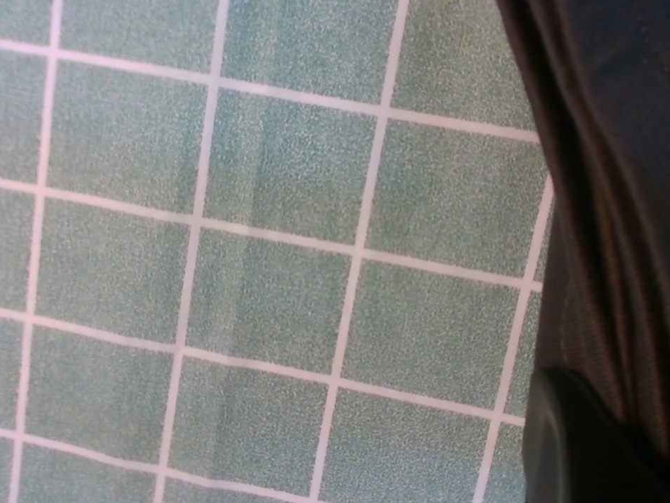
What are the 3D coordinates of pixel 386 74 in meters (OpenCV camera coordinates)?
(0.014, -0.048, 0.174)

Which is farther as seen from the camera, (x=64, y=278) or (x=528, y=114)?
(x=64, y=278)

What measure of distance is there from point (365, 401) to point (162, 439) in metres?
0.065

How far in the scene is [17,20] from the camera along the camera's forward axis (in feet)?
0.609

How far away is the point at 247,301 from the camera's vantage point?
189 millimetres

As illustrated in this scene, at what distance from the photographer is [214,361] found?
19.4 cm

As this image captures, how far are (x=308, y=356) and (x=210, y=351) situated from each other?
30 mm

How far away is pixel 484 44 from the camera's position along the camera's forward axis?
0.556 ft

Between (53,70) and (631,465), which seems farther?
(53,70)

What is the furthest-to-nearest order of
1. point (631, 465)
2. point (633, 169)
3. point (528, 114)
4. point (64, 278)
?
point (64, 278) > point (528, 114) > point (633, 169) > point (631, 465)

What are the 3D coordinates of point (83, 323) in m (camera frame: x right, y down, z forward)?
(-0.077, 0.022, 0.197)

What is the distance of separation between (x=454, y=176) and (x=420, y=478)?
90 millimetres

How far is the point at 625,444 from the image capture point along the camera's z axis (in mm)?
90

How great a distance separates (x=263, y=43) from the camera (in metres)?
0.177

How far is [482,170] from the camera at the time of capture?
6.87 inches

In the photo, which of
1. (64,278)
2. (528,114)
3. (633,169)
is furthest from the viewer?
(64,278)

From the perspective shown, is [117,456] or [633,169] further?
[117,456]

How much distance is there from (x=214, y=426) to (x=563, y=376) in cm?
12.0

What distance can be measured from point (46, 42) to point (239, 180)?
67mm

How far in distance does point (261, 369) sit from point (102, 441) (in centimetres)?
5.7

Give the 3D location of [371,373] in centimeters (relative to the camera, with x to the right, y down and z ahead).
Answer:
(1.1, 3.6, 18.8)

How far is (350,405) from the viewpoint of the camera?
190 millimetres

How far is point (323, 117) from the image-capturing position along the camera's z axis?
178 millimetres
